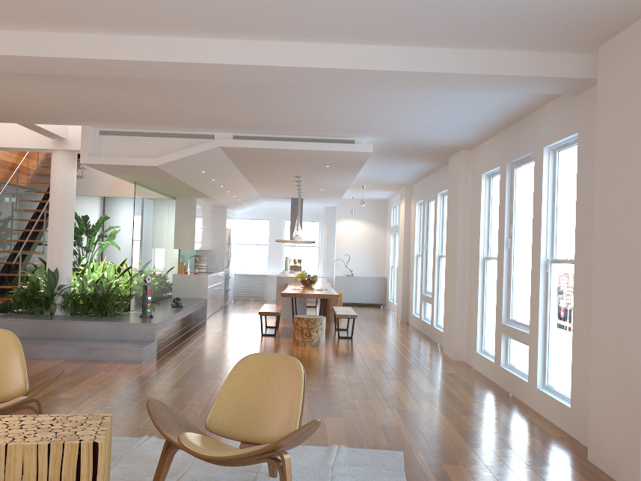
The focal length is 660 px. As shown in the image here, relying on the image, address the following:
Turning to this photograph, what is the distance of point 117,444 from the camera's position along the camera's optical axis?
4422 millimetres

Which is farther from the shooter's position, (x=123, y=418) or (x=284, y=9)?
(x=123, y=418)

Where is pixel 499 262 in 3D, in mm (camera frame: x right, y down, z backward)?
(1915, 232, -7122)

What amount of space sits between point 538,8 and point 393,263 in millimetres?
12562

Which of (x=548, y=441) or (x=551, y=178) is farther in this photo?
(x=551, y=178)

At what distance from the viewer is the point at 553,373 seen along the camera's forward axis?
568cm

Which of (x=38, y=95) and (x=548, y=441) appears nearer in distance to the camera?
(x=548, y=441)

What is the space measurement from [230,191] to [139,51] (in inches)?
307

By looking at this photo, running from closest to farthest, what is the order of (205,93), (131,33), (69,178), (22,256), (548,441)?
(131,33) < (548,441) < (205,93) < (69,178) < (22,256)

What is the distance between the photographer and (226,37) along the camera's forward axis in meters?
4.59

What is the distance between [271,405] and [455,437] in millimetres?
1856

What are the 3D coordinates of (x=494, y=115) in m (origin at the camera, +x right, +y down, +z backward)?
(1.68, -1.20, -6.39)

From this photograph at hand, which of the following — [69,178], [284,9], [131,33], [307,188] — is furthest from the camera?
[307,188]

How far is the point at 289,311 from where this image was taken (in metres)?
12.8

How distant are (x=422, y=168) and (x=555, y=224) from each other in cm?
480

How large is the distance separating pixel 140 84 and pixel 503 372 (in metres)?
4.52

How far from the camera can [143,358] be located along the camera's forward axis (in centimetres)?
762

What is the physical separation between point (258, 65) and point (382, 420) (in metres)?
2.91

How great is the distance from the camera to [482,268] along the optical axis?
312 inches

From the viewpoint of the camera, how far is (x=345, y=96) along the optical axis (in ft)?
19.1

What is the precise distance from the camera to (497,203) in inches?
303

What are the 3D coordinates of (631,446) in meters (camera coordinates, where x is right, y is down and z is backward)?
(1.82, 1.21, -3.91)

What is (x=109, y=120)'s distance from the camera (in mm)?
7349
